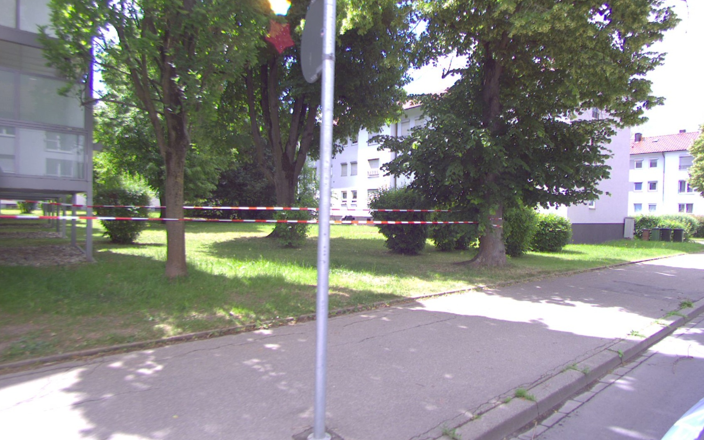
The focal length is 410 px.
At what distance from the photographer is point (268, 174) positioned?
54.6ft

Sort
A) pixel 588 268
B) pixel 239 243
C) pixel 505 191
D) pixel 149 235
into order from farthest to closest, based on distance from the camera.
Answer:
pixel 149 235
pixel 239 243
pixel 588 268
pixel 505 191

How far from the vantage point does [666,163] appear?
4696 centimetres

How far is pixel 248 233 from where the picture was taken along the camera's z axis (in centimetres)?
1911

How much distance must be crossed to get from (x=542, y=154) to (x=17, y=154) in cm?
1129

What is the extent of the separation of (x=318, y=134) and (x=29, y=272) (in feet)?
39.8

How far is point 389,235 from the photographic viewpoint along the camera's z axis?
14341 millimetres

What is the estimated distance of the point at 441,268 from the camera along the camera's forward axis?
34.3ft

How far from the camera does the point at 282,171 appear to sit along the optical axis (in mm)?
16355

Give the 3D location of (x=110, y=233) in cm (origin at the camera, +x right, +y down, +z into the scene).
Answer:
(-759, 39, 1309)

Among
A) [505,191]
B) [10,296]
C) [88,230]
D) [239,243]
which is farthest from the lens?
[88,230]

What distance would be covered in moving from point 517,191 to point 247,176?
2474 centimetres

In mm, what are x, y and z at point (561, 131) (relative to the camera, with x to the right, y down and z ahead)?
(4886, -1994, 9421)

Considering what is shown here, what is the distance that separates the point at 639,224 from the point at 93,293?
34.9 meters

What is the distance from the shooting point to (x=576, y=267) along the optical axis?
1098 centimetres

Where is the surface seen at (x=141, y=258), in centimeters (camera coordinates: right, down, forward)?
(-479, 84, 942)

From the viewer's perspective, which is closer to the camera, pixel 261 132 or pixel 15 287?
pixel 15 287

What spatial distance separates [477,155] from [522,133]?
179 centimetres

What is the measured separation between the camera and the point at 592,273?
412 inches

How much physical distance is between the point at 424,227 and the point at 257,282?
843 cm

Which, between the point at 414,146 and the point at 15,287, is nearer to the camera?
the point at 15,287

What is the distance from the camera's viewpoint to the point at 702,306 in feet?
23.2

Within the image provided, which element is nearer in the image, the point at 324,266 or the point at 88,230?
the point at 324,266
